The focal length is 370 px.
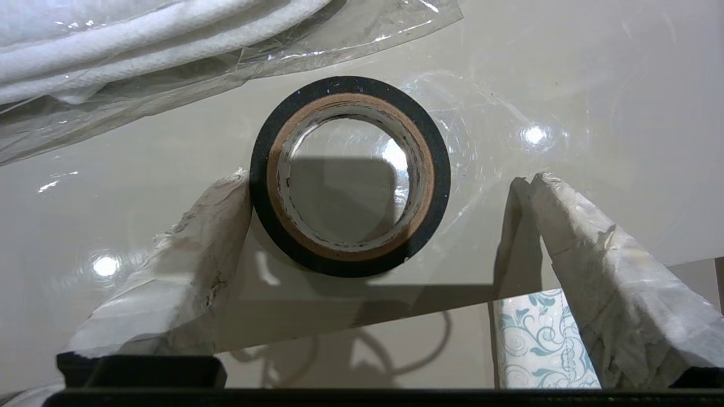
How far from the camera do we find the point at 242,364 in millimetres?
344

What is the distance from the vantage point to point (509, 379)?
321 mm

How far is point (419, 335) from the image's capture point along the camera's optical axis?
0.345 m

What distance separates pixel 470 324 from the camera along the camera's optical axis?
1.133 feet

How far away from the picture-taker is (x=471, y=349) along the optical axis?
0.347 metres

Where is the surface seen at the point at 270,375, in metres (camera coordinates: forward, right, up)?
(0.345, -0.088, -0.164)

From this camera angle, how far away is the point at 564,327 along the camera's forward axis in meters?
0.307

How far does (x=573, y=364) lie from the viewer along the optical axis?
0.307 m

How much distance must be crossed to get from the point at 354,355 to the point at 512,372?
14.4 cm

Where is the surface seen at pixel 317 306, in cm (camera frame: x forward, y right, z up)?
(14.2, -1.8, -4.0)

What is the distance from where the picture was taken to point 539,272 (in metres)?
0.145
